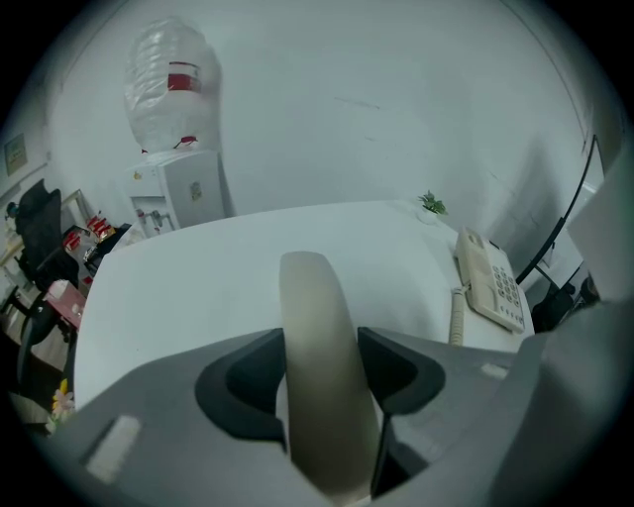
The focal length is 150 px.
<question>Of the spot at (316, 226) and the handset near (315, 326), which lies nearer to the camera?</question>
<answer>the handset near (315, 326)</answer>
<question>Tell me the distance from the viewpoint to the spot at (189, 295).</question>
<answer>12.2 cm</answer>
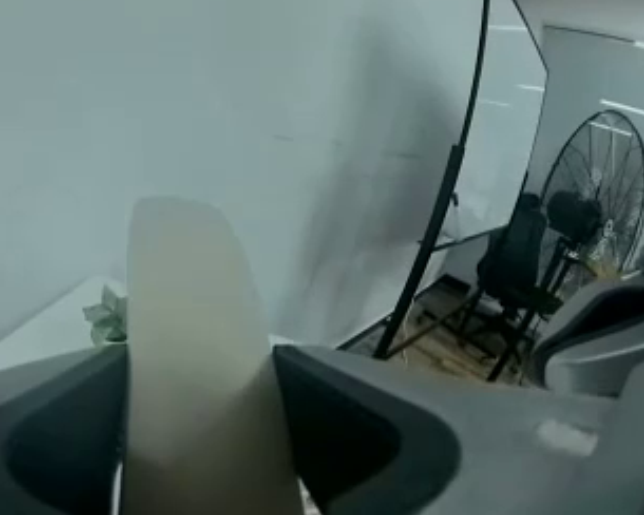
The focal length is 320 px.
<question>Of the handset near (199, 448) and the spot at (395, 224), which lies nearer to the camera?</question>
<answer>the handset near (199, 448)</answer>
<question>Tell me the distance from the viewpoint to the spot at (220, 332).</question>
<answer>10.0 cm</answer>
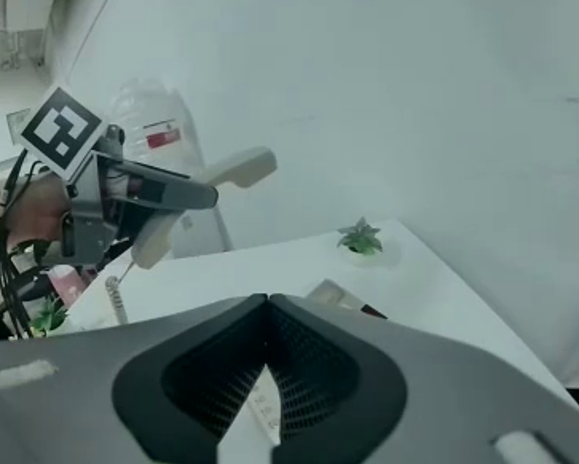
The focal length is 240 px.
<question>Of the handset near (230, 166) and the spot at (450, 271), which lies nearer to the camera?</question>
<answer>the handset near (230, 166)</answer>
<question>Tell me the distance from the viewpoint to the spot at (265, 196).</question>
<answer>89.1 cm</answer>
